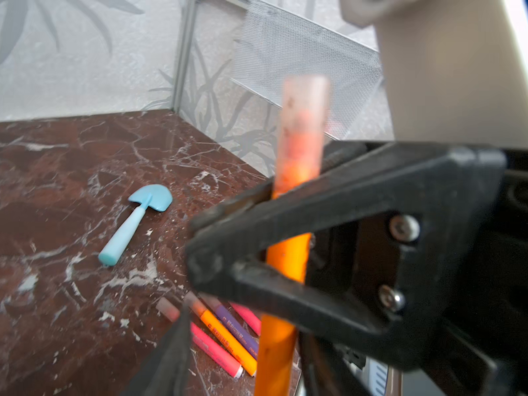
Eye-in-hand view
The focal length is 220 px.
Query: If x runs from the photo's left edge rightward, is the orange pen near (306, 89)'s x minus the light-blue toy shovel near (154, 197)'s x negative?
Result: no
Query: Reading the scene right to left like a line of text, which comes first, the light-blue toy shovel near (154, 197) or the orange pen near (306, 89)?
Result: the orange pen
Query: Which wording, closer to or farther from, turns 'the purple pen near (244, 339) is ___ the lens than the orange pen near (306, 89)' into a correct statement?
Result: farther from
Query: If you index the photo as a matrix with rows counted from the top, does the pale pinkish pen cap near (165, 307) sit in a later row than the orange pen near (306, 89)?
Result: yes
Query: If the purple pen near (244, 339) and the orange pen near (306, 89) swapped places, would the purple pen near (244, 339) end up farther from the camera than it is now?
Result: no
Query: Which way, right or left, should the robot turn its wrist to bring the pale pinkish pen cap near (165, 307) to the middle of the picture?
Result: left
